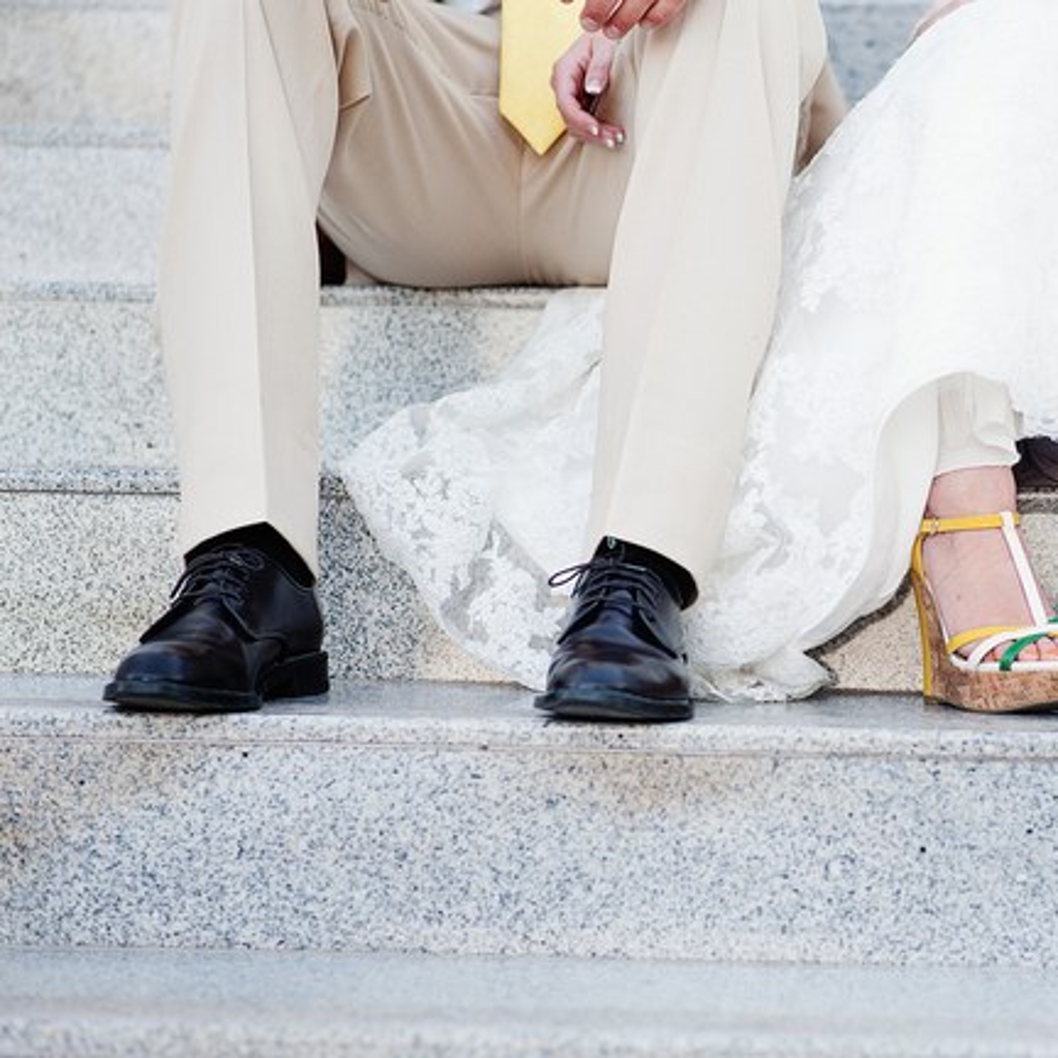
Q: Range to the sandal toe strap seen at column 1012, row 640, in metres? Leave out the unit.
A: 1.99
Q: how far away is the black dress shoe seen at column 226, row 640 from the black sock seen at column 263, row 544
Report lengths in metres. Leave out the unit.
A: 0.11
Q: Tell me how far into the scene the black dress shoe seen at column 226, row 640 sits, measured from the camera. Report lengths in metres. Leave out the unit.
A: 1.88
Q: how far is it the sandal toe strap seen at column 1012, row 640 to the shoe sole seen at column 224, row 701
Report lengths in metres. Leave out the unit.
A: 0.54
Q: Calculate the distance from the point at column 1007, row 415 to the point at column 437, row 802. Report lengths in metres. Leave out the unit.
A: 0.50
